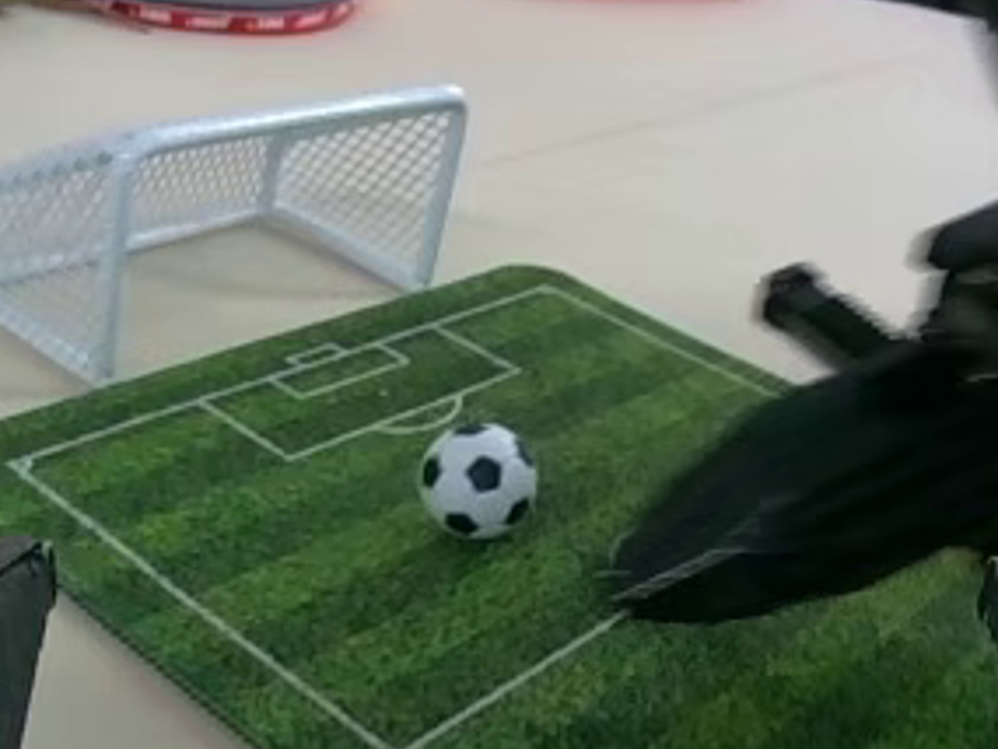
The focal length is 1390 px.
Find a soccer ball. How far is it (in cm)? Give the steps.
Pixel: (481, 481)
Edge pixels: (421, 481), (537, 481)
Size in the image = 537 - 421 = 116 px
Actual size: about 2.2 cm
Depth = focal length * actual size / size in the image = 1390 * 2.2 / 116 = 26.4 cm
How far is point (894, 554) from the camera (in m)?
0.22
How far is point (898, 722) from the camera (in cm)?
23.1
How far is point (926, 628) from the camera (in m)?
0.26
